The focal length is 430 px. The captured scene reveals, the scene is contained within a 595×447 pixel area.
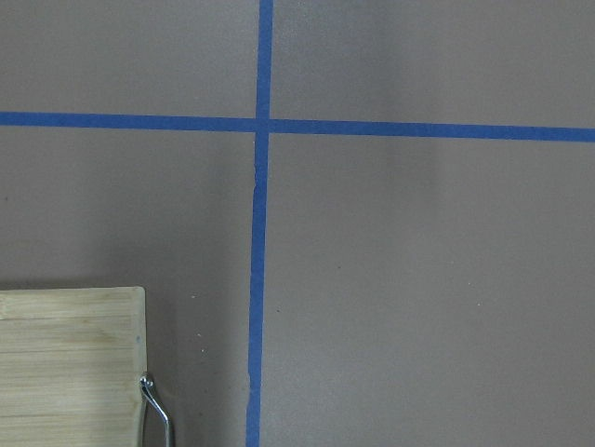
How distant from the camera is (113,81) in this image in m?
0.32

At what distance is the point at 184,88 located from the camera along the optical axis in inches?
12.62

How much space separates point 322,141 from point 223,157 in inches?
2.95

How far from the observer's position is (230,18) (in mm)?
321

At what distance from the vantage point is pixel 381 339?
324 mm

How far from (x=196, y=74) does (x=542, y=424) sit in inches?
14.69

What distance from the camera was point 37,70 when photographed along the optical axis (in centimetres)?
31.8

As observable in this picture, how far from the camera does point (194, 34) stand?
321 mm

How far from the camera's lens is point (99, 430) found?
299 mm

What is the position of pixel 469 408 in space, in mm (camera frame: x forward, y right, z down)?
(326, 130, 142)

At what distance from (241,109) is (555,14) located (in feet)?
0.83

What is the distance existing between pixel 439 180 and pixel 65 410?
31.6 centimetres

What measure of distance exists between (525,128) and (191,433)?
341 mm

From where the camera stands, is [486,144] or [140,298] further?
[486,144]

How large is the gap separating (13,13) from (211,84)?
15.7cm

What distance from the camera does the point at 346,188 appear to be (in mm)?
323

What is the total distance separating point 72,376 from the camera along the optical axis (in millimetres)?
299

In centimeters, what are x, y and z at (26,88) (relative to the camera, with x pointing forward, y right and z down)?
(31.8, -20.2, -10.0)

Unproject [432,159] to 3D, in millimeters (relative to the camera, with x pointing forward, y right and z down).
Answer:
(325, 102, -47)

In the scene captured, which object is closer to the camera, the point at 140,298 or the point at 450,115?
the point at 140,298
